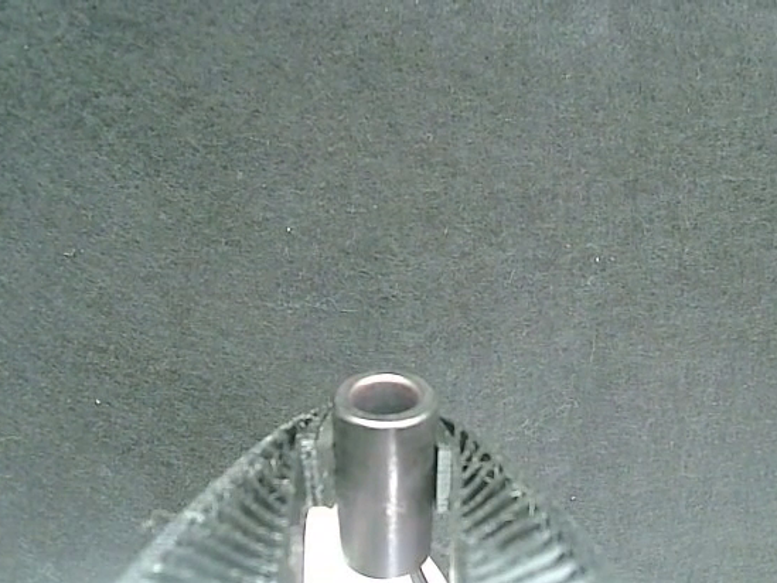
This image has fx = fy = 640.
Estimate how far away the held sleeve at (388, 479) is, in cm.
12.9
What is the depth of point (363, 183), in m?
0.220
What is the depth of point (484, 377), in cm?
23.8
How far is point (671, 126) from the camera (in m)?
0.221
